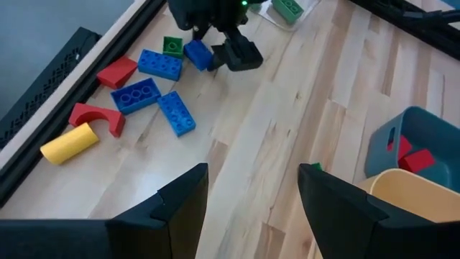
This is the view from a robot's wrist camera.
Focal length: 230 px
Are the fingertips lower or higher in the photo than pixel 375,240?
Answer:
higher
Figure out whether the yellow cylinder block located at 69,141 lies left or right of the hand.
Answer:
left
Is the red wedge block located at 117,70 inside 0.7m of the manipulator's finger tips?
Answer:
yes
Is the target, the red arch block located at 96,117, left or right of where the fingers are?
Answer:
left
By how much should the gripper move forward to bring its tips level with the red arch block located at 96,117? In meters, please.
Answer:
0.223m
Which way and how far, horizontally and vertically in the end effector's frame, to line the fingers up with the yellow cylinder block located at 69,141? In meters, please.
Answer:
0.221m left and 0.058m down
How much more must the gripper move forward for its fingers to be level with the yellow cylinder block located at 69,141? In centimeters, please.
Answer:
17.8cm
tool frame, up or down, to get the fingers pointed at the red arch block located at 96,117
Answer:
down
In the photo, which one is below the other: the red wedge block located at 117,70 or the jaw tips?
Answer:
the jaw tips
